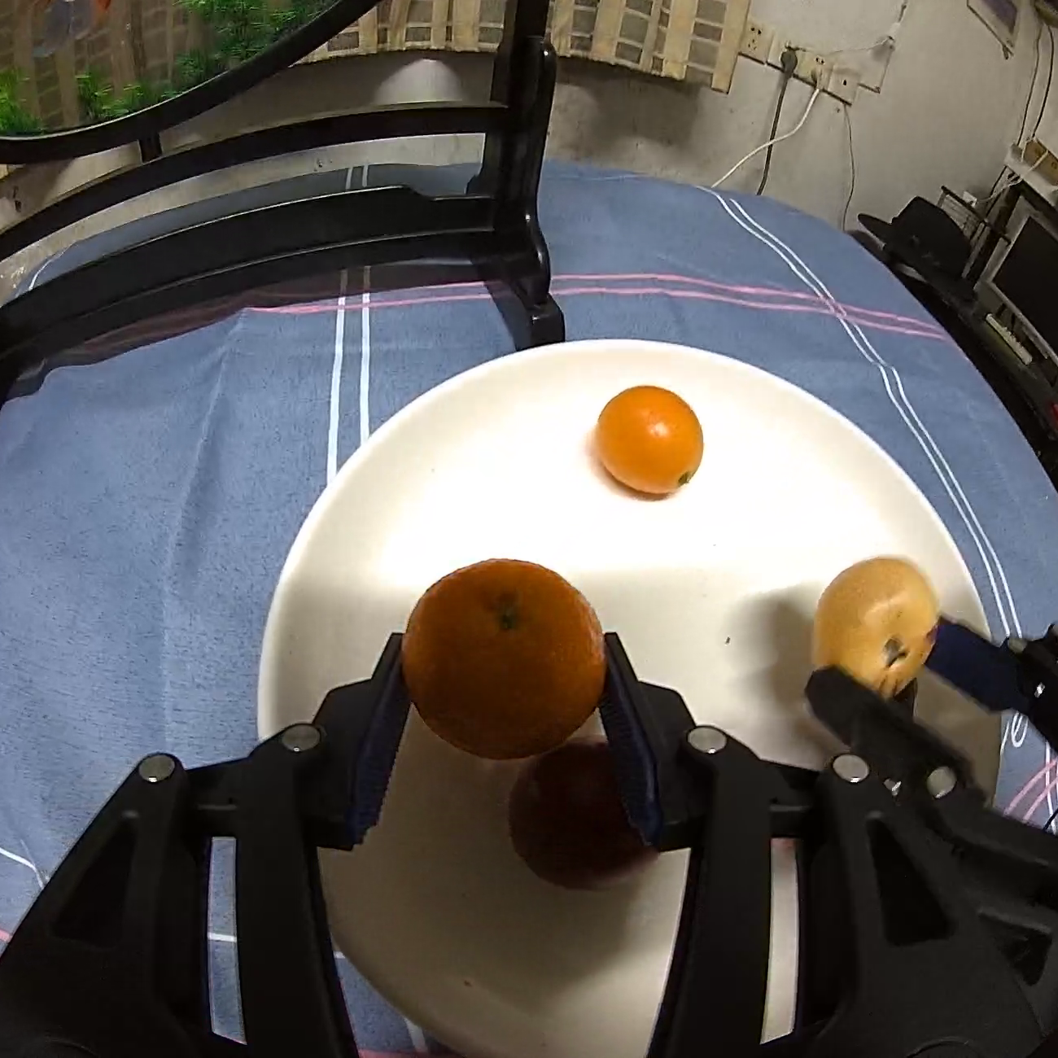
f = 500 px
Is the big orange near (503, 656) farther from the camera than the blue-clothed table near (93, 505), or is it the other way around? The blue-clothed table.
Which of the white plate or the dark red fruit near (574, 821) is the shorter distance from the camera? The dark red fruit.
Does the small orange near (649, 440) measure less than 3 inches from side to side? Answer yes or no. Yes.
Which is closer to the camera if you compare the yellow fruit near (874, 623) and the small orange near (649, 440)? The yellow fruit.
